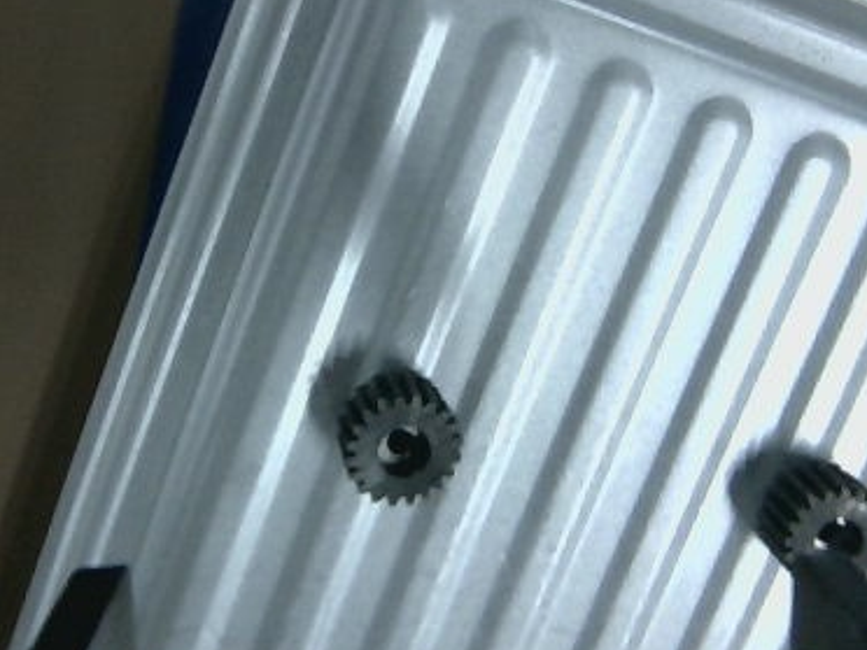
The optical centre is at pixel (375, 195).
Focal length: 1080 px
(1) From the gripper camera's point of view, where exactly is the small dark bearing gear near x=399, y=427? Please answer with x, y, z in cm using the axes x forward, y right, z up.
Solution: (19.8, 0.4, -4.2)
